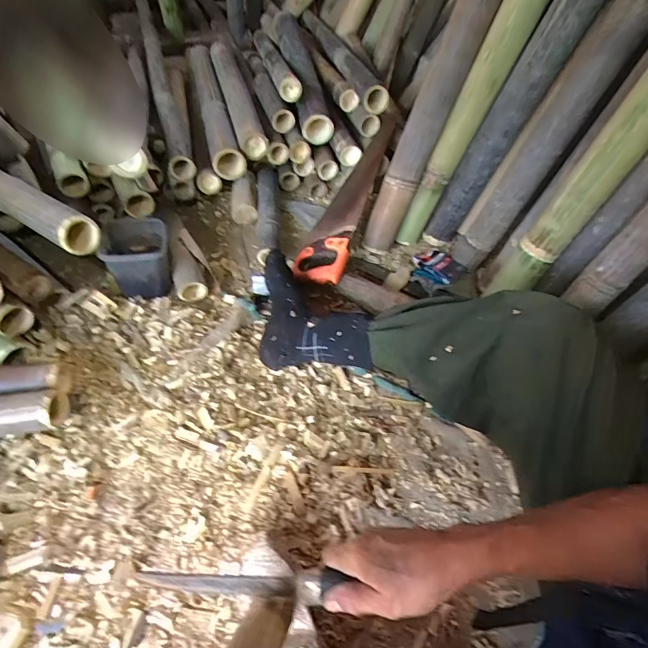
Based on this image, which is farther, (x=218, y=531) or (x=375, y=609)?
(x=218, y=531)

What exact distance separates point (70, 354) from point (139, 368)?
124mm

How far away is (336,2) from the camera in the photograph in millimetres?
1524

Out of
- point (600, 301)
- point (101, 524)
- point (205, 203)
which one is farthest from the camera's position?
point (205, 203)

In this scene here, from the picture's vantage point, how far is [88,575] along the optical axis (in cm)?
50.7

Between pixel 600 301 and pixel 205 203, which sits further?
pixel 205 203

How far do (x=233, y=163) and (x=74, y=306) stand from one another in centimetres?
44.4

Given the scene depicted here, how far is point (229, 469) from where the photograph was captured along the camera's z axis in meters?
0.60

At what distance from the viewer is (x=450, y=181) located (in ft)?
2.75

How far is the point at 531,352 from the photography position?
1.686 ft

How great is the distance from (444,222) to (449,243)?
0.06m

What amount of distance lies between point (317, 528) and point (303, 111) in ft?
3.00

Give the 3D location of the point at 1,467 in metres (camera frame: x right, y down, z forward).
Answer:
(-0.461, 0.205, 0.575)

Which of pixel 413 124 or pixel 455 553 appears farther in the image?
pixel 413 124

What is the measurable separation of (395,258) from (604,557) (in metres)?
0.68

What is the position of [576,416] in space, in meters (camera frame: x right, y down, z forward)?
(0.315, 0.115, 0.501)

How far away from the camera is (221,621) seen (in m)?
0.49

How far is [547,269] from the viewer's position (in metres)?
0.72

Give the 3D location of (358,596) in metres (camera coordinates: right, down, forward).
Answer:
(0.032, 0.255, 0.376)

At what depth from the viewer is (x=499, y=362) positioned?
529 mm

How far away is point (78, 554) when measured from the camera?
520 millimetres

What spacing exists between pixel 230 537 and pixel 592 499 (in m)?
0.44

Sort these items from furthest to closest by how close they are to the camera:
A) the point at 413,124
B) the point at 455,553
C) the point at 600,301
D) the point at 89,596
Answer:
the point at 413,124 > the point at 600,301 > the point at 89,596 > the point at 455,553
